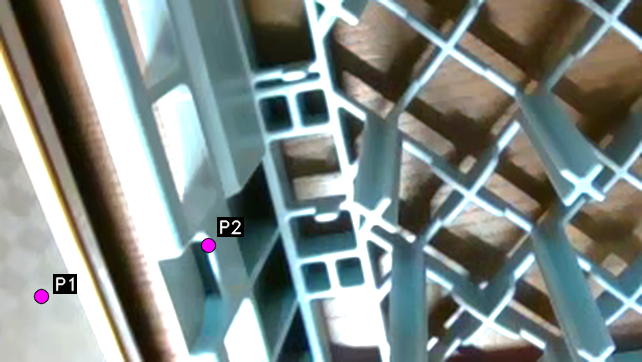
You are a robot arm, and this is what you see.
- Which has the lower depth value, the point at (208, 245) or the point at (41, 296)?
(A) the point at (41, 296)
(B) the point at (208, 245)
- (B)
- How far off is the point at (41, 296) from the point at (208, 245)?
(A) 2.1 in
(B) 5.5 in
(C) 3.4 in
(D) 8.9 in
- (B)
